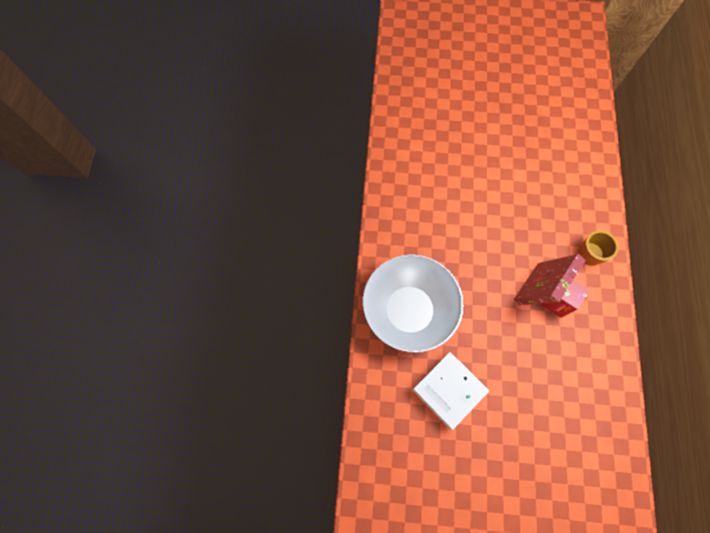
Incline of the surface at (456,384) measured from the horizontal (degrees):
0
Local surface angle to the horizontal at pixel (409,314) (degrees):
0
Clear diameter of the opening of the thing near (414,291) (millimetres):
168
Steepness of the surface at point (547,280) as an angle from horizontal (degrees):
72
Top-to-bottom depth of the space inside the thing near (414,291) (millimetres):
56
